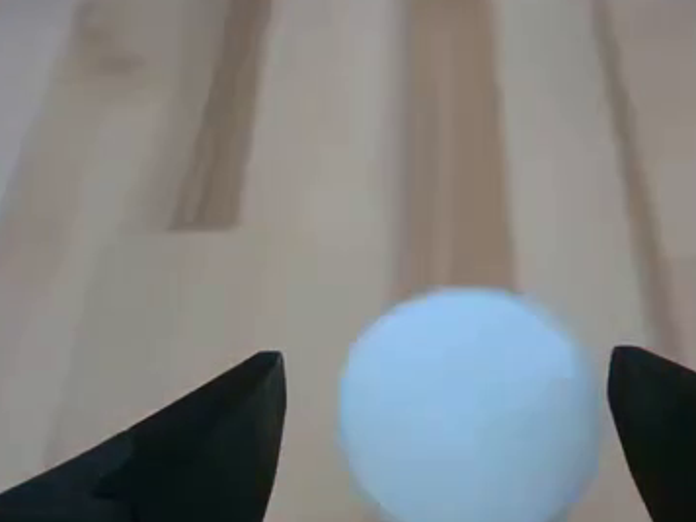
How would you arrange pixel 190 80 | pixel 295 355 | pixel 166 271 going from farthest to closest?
1. pixel 190 80
2. pixel 166 271
3. pixel 295 355

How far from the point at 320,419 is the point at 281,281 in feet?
0.155

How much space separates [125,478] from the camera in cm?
6.5

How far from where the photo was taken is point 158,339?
0.198 metres

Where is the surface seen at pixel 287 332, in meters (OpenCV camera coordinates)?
(-0.018, 0.022, 0.193)

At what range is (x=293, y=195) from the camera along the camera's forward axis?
21.9 cm

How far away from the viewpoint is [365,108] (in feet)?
0.775

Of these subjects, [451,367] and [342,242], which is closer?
[451,367]

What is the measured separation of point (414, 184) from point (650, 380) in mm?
136

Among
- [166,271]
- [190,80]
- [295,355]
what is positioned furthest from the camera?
[190,80]

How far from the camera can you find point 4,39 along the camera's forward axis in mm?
283

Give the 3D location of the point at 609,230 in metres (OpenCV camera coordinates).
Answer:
(0.083, -0.010, 0.196)

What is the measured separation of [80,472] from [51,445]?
0.446 ft

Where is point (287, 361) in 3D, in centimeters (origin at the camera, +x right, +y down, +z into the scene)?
(-1.8, 3.0, 18.9)

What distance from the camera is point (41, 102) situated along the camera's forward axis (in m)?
0.260

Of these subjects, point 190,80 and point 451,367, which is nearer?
point 451,367

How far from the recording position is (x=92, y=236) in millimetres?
222

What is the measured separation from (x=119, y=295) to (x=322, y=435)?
83 mm

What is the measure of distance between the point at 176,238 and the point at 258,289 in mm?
36

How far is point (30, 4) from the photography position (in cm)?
29.4

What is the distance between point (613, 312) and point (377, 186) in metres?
0.087

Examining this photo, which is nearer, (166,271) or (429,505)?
(429,505)

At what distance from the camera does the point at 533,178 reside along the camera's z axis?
0.210 m
